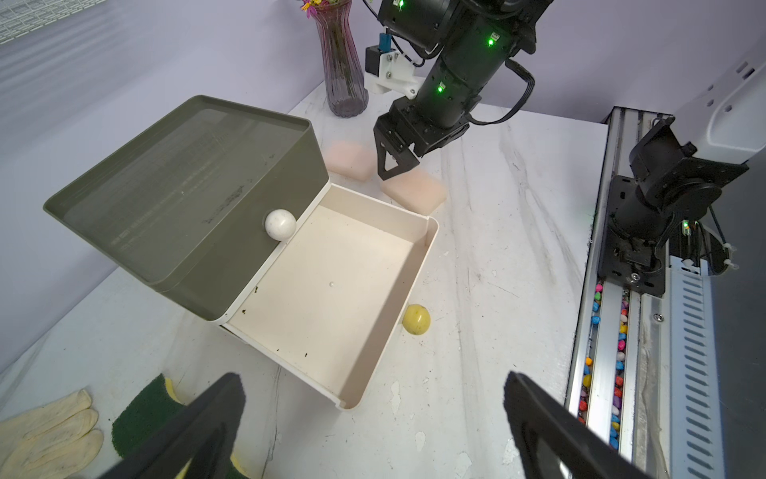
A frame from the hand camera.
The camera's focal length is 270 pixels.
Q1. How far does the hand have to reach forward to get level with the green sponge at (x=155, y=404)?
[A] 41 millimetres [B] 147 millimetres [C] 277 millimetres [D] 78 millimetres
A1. B

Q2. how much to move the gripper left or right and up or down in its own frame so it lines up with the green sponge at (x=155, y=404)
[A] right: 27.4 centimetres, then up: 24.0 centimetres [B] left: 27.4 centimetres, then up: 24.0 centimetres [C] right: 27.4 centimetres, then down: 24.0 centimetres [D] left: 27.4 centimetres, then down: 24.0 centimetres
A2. D

